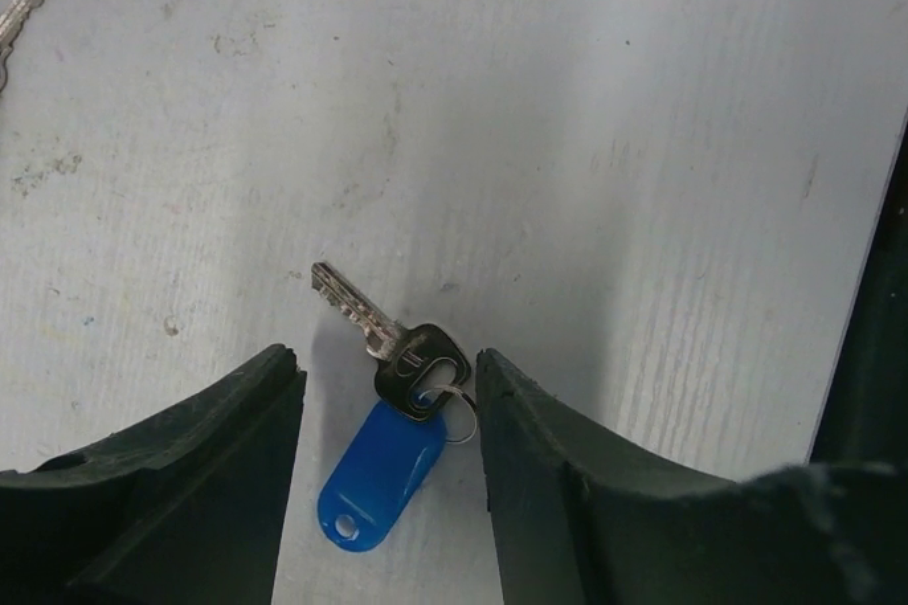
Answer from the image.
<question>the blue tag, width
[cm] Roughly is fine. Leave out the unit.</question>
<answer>2</answer>
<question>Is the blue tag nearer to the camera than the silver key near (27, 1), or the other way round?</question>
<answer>blue tag</answer>
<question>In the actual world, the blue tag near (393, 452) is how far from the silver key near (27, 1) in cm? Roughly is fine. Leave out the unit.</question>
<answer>19</answer>
